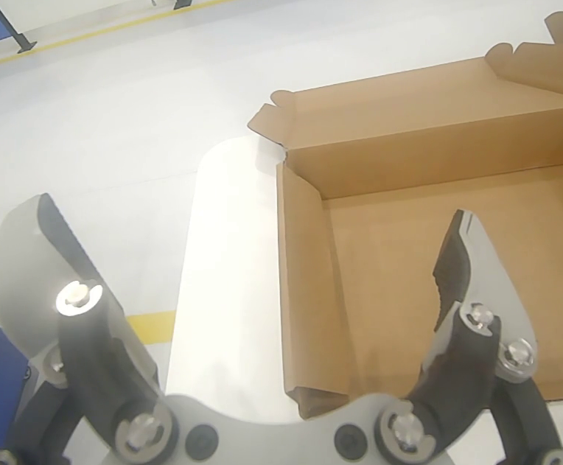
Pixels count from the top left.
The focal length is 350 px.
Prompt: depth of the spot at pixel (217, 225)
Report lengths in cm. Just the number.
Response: 41.5

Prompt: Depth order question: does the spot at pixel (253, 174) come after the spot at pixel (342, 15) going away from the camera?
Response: no

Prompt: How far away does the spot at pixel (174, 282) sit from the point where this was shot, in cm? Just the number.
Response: 129.6

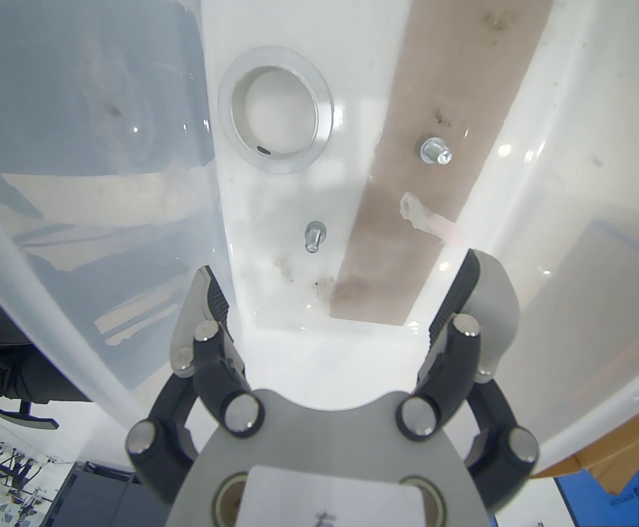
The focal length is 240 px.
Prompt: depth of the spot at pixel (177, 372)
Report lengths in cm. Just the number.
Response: 7.9

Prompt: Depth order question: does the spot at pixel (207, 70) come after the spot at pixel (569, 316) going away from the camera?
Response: no

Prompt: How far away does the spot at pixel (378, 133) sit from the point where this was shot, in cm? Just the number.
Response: 11.7

